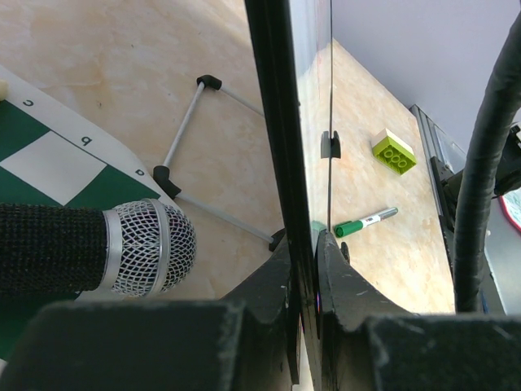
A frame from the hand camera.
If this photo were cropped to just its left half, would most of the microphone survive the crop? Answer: Yes
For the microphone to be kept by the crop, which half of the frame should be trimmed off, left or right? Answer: Right
